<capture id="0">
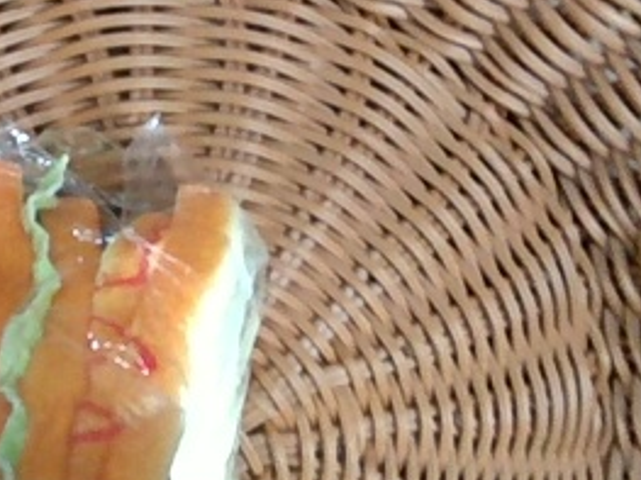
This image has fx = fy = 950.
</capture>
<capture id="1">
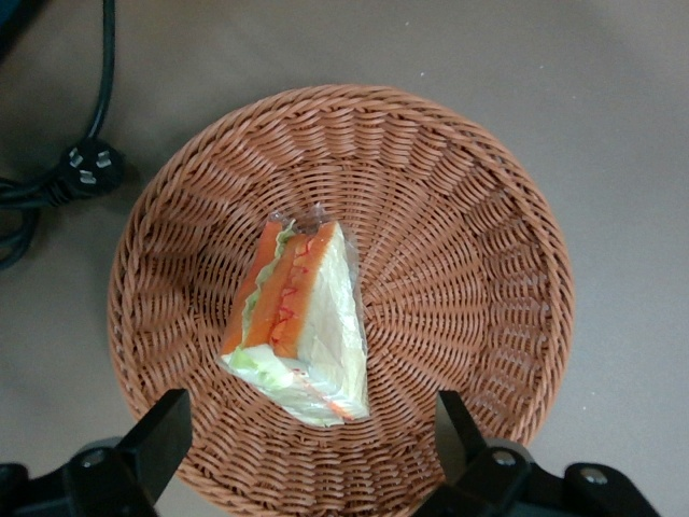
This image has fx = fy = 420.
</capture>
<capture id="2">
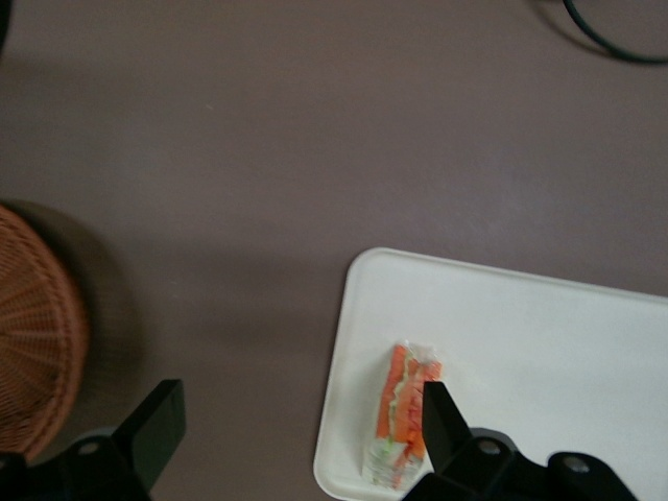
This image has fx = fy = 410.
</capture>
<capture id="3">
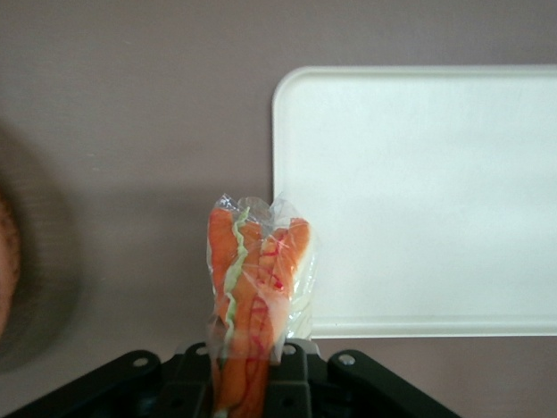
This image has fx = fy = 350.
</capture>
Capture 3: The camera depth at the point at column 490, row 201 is thirty-four centimetres.
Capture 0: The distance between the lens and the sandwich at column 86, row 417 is thirteen centimetres.
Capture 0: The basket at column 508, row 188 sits twenty-three centimetres from the camera.
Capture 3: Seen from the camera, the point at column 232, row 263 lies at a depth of fourteen centimetres.
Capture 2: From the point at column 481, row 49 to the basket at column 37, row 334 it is fifty-three centimetres.
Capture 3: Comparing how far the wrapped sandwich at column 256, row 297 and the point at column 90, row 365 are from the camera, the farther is the point at column 90, row 365.
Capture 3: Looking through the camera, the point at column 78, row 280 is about thirty-six centimetres away.
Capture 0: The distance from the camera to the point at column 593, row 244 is twenty-four centimetres.
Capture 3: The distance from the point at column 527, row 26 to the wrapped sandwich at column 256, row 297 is thirty-six centimetres.
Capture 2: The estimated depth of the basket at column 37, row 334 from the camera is forty-one centimetres.
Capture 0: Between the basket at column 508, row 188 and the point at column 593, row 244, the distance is three centimetres.
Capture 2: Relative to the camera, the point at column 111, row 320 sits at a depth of forty-three centimetres.
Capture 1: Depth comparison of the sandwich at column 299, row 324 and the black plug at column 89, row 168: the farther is the black plug.
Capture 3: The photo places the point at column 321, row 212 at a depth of thirty-four centimetres.
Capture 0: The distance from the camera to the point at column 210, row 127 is twenty-one centimetres.
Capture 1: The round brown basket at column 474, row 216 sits twenty-nine centimetres from the camera.
